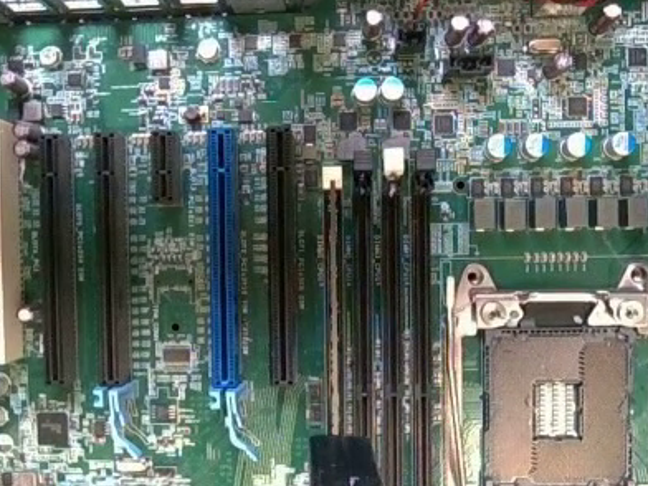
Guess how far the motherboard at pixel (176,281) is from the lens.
23.5 cm
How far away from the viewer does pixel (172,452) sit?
23.3 cm
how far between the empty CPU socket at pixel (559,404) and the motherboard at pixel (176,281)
14.3 cm
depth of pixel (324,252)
23.3 cm
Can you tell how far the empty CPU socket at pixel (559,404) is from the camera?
23.0 cm
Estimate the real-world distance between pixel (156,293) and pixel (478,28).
14.5 cm
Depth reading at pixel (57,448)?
23.4 cm
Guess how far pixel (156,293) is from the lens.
23.5 cm
